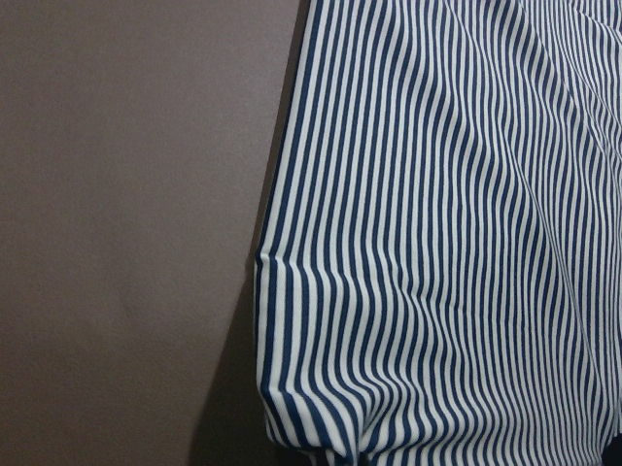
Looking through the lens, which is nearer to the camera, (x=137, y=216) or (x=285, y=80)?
(x=137, y=216)

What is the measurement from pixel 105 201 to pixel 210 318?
8.0cm

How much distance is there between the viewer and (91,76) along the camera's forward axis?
0.237 meters

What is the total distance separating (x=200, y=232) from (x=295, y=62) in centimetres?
13.9

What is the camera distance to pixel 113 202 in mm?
230

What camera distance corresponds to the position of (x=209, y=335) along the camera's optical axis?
233 millimetres

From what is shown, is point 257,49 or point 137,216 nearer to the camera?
point 137,216

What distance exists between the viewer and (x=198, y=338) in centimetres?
23.0

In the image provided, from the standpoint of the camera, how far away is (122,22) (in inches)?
9.70

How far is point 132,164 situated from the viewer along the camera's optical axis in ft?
0.779

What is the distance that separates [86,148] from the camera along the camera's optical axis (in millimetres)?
231

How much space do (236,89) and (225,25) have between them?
0.130 ft

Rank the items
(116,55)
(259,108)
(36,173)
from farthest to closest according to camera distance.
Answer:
1. (259,108)
2. (116,55)
3. (36,173)

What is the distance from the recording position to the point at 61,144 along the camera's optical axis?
226 mm

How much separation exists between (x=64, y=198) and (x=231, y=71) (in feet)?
0.384

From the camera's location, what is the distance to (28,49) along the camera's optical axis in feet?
0.742

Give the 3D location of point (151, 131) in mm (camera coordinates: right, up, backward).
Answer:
(-87, 56, -244)

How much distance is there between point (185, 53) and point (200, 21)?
2.3cm

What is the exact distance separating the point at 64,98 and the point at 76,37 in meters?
0.035

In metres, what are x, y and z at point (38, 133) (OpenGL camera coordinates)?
(-0.135, 0.051, -0.223)

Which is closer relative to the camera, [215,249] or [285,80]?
[215,249]

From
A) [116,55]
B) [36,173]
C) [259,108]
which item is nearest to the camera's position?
[36,173]

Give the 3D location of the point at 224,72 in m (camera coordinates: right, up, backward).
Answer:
(-0.051, 0.096, -0.265)
